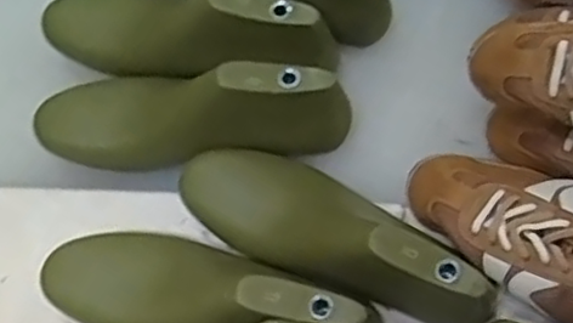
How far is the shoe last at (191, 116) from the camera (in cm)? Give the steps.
Edges: (34, 132), (349, 100)
Real size ≈ 24.2 cm
Size in pixels = √((349 − 34)² + (132 − 100)²) = 317 px
Focal length ≈ 770 px
Distance from the camera = focal length × real size ÷ size in pixels = 770 × 24.2 ÷ 317 = 58.8 cm
